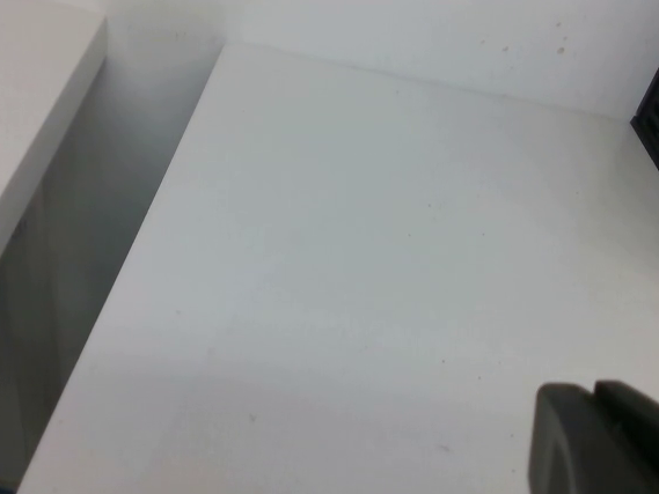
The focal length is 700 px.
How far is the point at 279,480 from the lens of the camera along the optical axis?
0.257 m

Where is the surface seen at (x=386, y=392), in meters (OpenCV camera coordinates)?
(0.024, 0.063, 0.300)

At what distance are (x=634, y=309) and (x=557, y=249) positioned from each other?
5.3 centimetres

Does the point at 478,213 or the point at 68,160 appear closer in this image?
the point at 478,213

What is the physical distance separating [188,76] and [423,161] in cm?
20.2

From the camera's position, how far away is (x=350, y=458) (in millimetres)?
271

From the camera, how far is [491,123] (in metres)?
0.512

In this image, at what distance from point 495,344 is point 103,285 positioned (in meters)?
0.441

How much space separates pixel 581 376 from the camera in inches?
13.04

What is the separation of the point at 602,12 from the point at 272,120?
253 mm

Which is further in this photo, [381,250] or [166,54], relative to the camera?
[166,54]

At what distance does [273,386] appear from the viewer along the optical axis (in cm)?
28.9

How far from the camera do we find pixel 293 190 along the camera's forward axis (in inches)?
15.68

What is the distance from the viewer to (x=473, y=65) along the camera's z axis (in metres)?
0.529

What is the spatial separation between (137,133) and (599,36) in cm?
35.9

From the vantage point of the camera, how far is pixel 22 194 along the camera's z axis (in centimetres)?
37.1

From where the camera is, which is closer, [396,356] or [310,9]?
[396,356]

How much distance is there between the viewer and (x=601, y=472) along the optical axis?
80 mm

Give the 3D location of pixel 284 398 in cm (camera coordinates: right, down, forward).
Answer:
(-1.9, 6.2, 28.6)

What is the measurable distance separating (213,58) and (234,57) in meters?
0.021

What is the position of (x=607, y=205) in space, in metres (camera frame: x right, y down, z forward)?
(0.178, -0.027, 0.456)
